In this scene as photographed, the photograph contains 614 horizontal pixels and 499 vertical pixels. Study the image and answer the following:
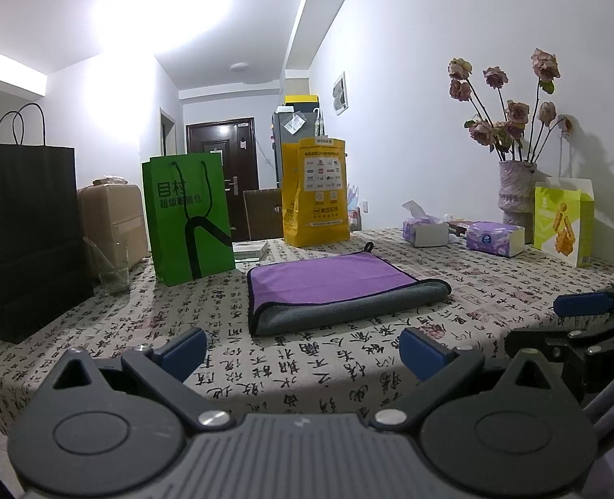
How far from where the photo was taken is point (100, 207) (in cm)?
56.9

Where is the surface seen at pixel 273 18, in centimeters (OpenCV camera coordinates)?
(-34.9, -243.6, 249.3)

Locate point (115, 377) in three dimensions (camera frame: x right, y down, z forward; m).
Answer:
(-0.061, 0.041, 0.076)

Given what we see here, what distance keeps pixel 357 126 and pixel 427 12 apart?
51.41 inches

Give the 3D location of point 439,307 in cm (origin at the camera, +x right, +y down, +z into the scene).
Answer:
(19.4, 8.4, 40.7)

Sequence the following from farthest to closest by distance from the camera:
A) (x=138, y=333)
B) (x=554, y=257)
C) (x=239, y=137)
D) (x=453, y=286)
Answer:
(x=239, y=137), (x=554, y=257), (x=453, y=286), (x=138, y=333)

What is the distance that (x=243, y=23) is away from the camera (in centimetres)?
253.3

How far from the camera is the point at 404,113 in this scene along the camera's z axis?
1.53 metres

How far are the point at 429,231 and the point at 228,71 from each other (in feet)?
14.09

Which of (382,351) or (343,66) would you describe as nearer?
(382,351)

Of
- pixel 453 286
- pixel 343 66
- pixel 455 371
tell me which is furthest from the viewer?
pixel 343 66

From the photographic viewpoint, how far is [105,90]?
239.9 cm

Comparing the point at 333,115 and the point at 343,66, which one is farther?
the point at 333,115

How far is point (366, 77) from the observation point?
6.338ft

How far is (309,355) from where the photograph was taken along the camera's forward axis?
1.043 feet

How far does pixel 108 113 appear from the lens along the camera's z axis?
2.46m

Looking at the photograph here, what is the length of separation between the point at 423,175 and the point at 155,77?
344.4 cm

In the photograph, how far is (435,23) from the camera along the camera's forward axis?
3.299 feet

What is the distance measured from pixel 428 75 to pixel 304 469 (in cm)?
156.9

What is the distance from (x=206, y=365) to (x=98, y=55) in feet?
12.51

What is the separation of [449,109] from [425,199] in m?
0.49

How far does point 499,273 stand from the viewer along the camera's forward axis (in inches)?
20.17

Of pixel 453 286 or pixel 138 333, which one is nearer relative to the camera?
pixel 138 333
